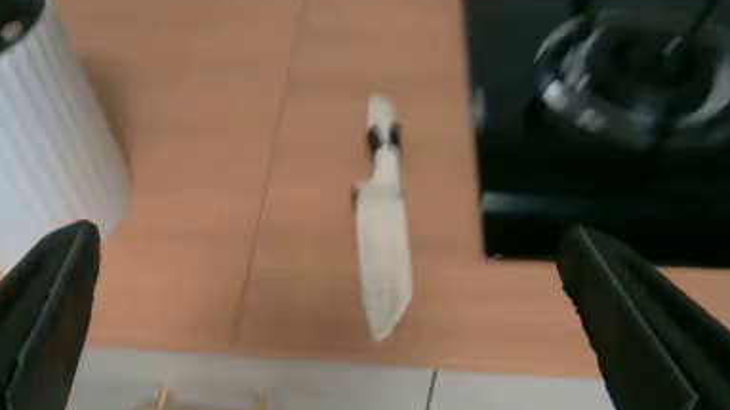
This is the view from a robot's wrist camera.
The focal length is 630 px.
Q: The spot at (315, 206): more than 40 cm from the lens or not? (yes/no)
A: yes
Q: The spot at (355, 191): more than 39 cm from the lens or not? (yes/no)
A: yes
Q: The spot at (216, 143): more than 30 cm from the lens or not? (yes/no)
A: yes
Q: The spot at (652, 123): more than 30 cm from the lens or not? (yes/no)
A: yes
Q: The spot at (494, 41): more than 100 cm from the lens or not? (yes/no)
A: no
